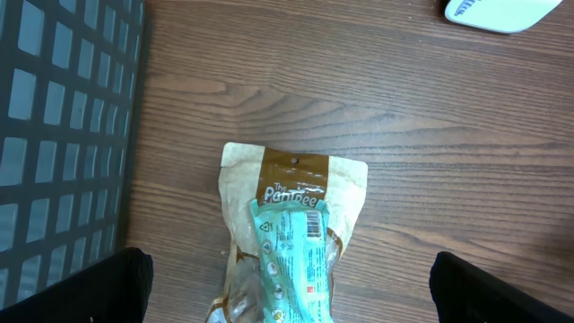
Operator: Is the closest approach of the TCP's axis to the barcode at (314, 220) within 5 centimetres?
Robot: nope
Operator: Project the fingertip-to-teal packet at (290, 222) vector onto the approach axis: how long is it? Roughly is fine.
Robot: That'd be 14 centimetres.
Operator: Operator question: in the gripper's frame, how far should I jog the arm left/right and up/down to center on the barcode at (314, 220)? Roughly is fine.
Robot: It's 3 centimetres to the right and 10 centimetres down in the gripper's frame.
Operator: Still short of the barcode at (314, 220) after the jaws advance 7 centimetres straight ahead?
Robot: yep
